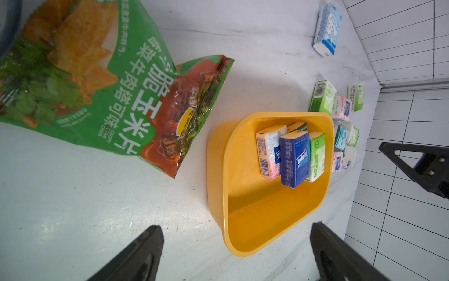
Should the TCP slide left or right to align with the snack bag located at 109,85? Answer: Left.
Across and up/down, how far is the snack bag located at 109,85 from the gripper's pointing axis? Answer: Left: 0.083 m, then up: 0.072 m.
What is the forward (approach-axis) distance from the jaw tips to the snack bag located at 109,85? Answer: Approx. 0.049 m.
